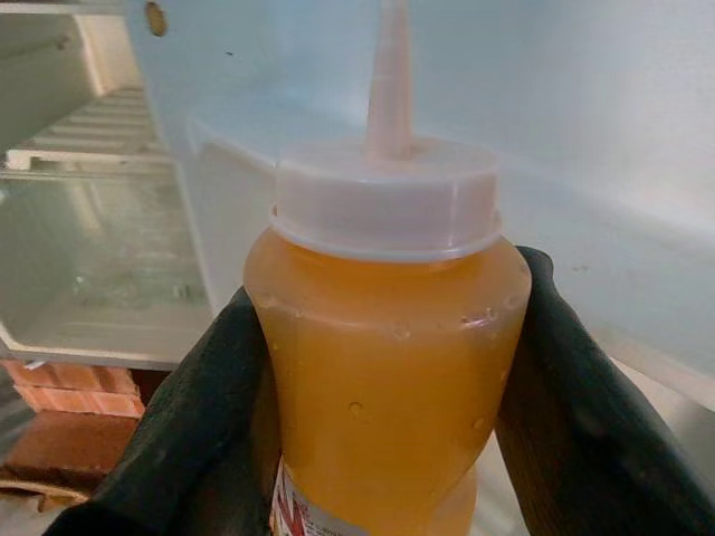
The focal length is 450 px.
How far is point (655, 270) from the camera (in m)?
0.138
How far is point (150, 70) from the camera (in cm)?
22.4
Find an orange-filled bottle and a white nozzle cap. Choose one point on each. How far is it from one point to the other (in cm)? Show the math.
Orange-filled bottle: pixel (388, 287), depth ~ 6.1 cm
White nozzle cap: pixel (388, 198), depth ~ 5.6 cm
Gap in the image plane ~ 1.1 cm
Depth gap = 6.1 - 5.6 = 0.5 cm
Distance = sqrt(gap in the image plane**2 + depth gap**2) = sqrt(1.1**2 + 0.5**2) = 1.2 cm
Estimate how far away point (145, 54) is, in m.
0.219
